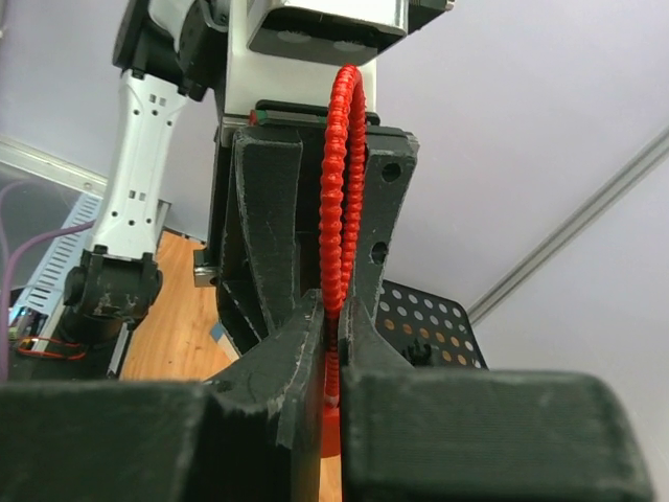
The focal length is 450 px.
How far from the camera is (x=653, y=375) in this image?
698 mm

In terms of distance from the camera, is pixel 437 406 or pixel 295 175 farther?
pixel 295 175

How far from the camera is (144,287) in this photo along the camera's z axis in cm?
49.1

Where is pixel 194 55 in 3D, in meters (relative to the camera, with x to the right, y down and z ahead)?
(-0.080, -0.113, 0.260)

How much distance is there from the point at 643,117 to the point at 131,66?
32.69 inches

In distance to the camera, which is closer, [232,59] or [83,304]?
[232,59]

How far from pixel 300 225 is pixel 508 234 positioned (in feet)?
2.758

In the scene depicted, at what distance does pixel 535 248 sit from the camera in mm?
961

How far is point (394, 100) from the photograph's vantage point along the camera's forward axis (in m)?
0.726

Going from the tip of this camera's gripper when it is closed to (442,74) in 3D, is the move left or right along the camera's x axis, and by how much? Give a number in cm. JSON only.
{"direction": "right", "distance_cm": 17.3}

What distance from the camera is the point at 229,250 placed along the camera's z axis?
0.598ft

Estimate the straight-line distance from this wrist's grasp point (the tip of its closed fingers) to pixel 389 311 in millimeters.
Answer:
731

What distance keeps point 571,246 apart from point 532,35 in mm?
447

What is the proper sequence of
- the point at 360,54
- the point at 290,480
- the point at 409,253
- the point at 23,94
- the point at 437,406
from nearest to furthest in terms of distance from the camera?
the point at 437,406 < the point at 290,480 < the point at 360,54 < the point at 23,94 < the point at 409,253

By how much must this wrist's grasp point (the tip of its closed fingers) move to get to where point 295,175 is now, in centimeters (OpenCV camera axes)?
(-1.3, -4.3, 0.4)

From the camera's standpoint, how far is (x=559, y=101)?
748mm

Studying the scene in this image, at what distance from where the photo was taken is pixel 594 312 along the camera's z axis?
0.823 metres

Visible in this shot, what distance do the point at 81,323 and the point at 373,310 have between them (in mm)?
458

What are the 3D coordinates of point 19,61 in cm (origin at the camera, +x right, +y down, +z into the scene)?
(-44.6, -26.9, 64.5)

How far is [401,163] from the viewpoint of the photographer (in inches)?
6.43

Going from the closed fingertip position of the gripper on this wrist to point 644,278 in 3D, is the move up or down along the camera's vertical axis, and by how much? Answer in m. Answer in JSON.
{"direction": "down", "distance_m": 0.032}

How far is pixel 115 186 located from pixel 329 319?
42.5 cm

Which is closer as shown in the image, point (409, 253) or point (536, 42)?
point (536, 42)

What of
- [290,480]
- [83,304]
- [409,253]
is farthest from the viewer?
[409,253]

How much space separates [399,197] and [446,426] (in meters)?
0.143

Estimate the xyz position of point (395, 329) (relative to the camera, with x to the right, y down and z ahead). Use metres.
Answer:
(0.115, 0.148, 0.838)

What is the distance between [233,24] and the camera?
0.490 ft
